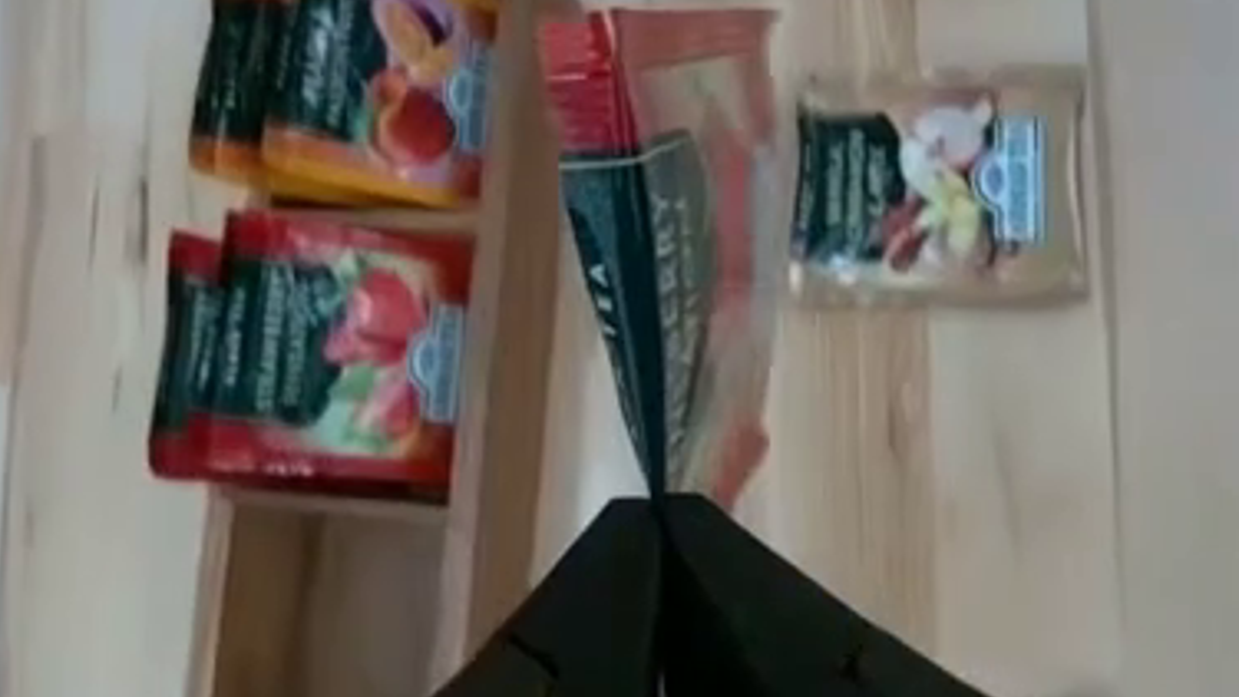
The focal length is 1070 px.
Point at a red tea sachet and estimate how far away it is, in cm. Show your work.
Location: (341, 315)
Edges: (326, 487), (350, 227)
Size in the image = √((350 - 326)² + (487 - 227)²) = 261 px
Physical size ≈ 6.9 cm
Depth = focal length × physical size / size in the image = 1070 × 6.9 / 261 = 28.3 cm
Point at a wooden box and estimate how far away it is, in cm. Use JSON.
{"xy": [355, 589], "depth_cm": 32.0}
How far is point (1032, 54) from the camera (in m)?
0.290
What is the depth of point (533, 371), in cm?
30.5
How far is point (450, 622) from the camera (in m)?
0.268
